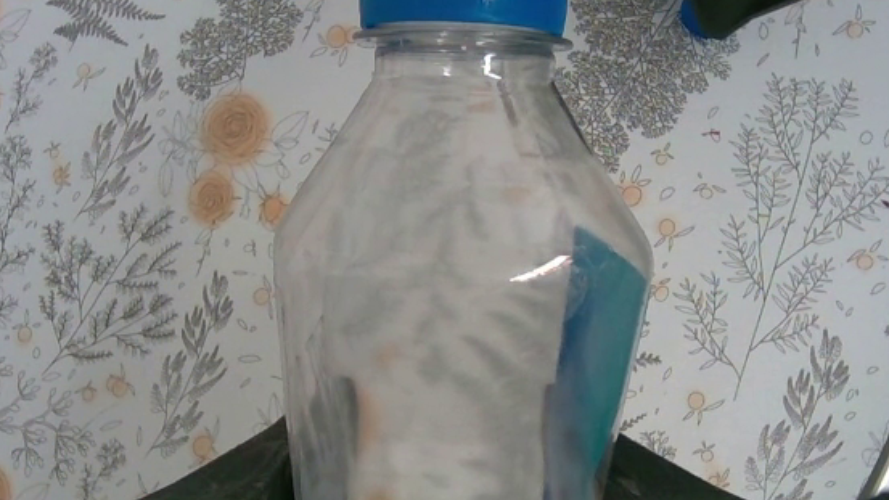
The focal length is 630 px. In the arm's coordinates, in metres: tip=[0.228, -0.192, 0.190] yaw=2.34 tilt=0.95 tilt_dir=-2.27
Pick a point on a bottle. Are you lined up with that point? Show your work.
Bottle: at (462, 256)
Going straight down, the gripper lands at: (449, 394)
Error right in the picture ≈ 0.013 m
Error up in the picture ≈ 0.021 m
Picture right, in the arm's axes = (cos(yaw), sin(yaw)) = (cos(2.34), sin(2.34)) = (-0.696, 0.718)
Picture up, in the arm's axes = (-sin(yaw), cos(yaw)) = (-0.718, -0.696)
Move = error right * picture right + error up * picture up = 0.013 * (-0.696, 0.718) + 0.021 * (-0.718, -0.696) = (-0.024, -0.005) m
New position = tip + move = (0.228, -0.192) + (-0.024, -0.005) = (0.204, -0.197) m
Length of the move = sqrt((-0.024)^2 + (-0.005)^2) = 0.025 m
Lined up (within 0.02 m)? 0.025 >= 0.02, so no
